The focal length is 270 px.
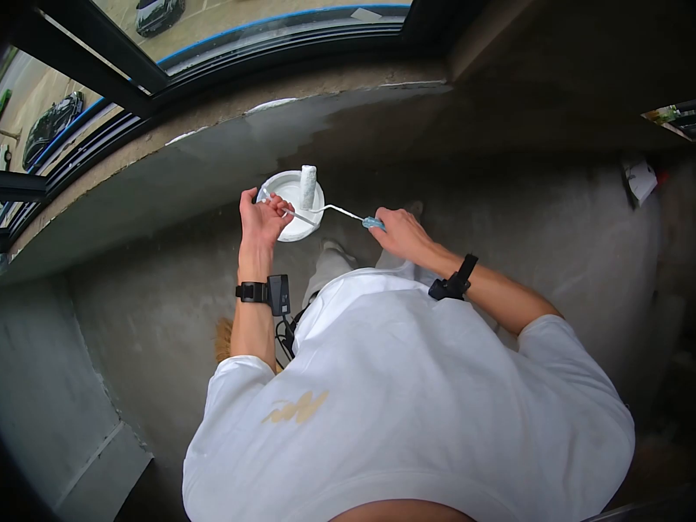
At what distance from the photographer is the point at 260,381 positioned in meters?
0.372

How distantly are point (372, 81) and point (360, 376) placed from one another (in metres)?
0.553

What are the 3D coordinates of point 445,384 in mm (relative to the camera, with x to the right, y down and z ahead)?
(88, 115, 216)

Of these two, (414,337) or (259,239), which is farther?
(259,239)

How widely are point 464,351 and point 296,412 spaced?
18.7cm

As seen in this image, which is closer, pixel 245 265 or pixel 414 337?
pixel 414 337

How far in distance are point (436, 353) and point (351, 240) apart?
4.771ft

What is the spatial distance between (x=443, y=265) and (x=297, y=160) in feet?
2.239

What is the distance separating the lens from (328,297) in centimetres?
50.4

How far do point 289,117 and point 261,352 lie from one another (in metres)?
0.513

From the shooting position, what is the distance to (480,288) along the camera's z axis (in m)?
0.404

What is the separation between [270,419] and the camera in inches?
9.36

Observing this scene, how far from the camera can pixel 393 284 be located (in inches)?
19.42

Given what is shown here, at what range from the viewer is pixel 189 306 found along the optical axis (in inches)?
63.82

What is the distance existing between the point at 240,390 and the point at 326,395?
172 millimetres

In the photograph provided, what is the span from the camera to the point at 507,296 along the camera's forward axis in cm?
37.7

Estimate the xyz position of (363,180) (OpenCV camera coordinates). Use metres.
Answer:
(0.080, -0.420, 1.357)

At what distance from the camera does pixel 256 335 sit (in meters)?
0.436

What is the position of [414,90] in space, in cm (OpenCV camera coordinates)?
(15.1, -39.9, 51.9)

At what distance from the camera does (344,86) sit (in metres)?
0.476

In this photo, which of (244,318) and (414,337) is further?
(244,318)
